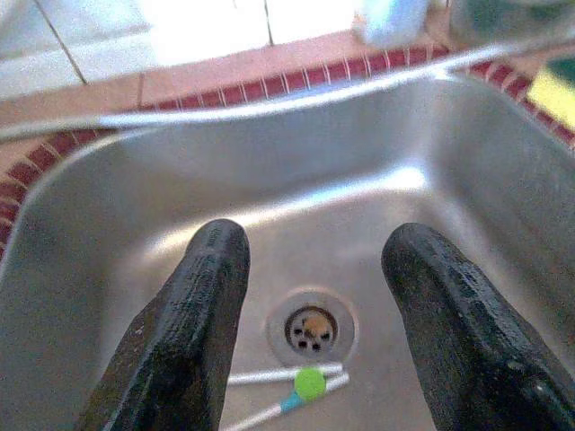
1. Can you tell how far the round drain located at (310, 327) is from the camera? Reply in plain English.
I'd estimate 0.347 m.
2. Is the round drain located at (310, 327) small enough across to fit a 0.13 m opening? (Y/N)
Y
